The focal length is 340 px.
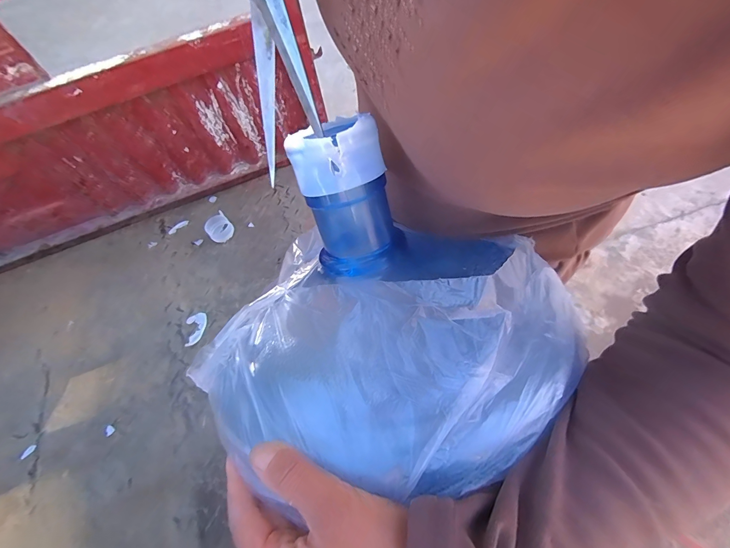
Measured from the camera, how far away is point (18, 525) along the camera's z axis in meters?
0.535

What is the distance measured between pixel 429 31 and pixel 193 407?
65.9 centimetres

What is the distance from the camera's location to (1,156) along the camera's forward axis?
0.647 m

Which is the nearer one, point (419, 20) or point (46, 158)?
point (419, 20)

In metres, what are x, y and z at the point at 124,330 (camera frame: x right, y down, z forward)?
(-0.492, 0.115, 0.700)

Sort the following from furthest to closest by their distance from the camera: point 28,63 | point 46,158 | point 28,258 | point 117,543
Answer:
point 28,258 > point 46,158 > point 28,63 > point 117,543

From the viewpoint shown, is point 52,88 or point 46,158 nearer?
point 52,88

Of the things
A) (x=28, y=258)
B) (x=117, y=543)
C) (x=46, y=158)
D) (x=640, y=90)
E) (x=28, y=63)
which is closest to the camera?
(x=640, y=90)

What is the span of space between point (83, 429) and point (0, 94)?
23.33 inches

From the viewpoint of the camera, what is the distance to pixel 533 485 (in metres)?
0.153

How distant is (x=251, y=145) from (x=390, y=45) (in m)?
0.767

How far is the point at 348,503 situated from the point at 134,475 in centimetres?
59.7

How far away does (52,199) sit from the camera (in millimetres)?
763

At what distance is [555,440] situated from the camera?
0.546 ft

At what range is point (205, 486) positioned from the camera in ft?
1.746

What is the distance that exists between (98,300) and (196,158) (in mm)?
387

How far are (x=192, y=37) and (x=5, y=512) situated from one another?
0.855 meters

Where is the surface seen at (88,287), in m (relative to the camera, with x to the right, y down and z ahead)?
(-0.616, 0.029, 0.762)

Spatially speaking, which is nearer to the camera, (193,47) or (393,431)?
(393,431)

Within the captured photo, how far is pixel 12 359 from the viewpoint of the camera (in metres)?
0.682

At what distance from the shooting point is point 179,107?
2.381 ft

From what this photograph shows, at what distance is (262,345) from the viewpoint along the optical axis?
218 millimetres

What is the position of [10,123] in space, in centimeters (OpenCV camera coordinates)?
(-62.6, -26.6, 60.4)
